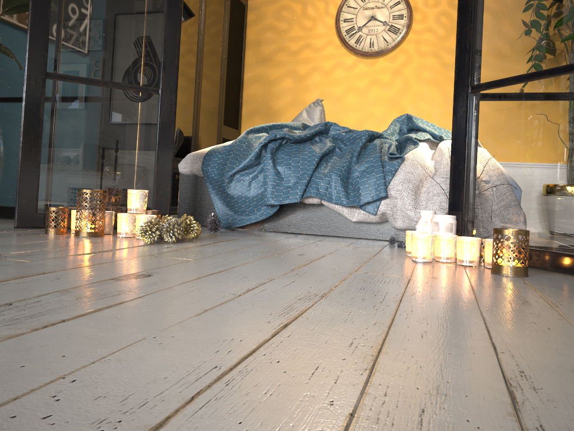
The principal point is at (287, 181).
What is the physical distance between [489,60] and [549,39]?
24 cm

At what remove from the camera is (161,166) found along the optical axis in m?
2.32

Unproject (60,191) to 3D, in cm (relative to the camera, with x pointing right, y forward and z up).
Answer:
(-97, 213, -4)

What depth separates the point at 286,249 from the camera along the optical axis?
6.27 ft

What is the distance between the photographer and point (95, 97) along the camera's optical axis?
2191mm

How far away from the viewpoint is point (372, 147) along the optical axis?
2585 mm

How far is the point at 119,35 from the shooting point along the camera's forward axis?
88.1 inches

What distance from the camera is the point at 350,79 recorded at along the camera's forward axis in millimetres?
4818

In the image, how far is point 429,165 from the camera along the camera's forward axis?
248cm

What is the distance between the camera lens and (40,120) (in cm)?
208

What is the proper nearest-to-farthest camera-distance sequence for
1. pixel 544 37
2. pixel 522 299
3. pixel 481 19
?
pixel 522 299 → pixel 544 37 → pixel 481 19

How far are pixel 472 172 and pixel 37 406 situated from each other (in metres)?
1.74

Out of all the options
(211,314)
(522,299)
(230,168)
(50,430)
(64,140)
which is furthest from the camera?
(230,168)

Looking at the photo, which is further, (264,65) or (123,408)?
(264,65)

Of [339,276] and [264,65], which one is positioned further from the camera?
[264,65]

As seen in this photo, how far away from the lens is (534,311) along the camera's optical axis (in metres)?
1.02

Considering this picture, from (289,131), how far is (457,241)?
4.16 ft

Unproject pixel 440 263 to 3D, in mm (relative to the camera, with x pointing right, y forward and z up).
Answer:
(538, 1735, -286)

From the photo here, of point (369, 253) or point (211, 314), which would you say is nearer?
point (211, 314)

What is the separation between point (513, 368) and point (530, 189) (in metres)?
1.17

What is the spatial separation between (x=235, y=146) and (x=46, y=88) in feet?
3.34

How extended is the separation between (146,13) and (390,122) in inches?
114

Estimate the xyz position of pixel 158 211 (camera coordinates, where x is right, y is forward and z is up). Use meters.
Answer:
(-0.58, 2.22, -0.13)
